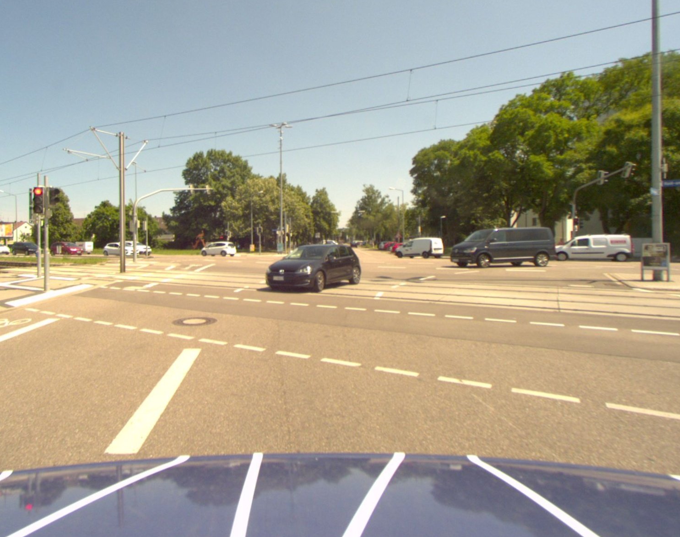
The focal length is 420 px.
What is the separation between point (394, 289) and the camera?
14649 mm

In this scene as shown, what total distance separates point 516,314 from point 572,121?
128 ft

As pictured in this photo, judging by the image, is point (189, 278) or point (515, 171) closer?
point (189, 278)

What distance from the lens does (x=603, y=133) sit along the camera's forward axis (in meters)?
39.2

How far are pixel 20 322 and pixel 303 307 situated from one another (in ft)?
20.9

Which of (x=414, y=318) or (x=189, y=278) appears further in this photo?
(x=189, y=278)

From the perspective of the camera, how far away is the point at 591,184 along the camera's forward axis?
32486 mm

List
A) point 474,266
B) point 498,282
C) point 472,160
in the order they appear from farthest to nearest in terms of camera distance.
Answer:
point 472,160 > point 474,266 > point 498,282

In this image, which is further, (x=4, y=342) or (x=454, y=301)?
(x=454, y=301)

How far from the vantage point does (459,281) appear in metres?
17.5

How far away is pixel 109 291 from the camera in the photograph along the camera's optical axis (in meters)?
12.9

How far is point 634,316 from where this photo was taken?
10.4 m

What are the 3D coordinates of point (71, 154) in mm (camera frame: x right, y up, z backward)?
(-12361, 5209, -16936)

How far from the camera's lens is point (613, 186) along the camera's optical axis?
34.5 meters

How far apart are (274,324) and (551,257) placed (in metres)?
18.2

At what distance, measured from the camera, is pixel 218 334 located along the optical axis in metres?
7.33

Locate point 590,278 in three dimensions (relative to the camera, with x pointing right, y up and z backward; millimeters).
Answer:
(9091, -298, -18082)

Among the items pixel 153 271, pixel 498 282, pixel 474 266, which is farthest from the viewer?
pixel 474 266

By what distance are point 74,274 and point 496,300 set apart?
763 inches

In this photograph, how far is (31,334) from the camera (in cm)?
686

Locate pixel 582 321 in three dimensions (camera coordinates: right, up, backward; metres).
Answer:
(4.60, -1.02, -9.48)

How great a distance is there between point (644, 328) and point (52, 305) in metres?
13.1

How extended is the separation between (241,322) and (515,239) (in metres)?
17.4
